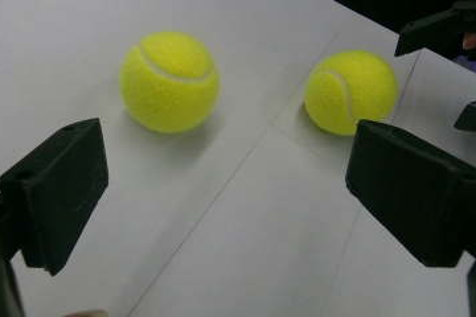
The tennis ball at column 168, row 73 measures 6.2 centimeters across.
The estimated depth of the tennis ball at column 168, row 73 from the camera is 16.5 centimeters.
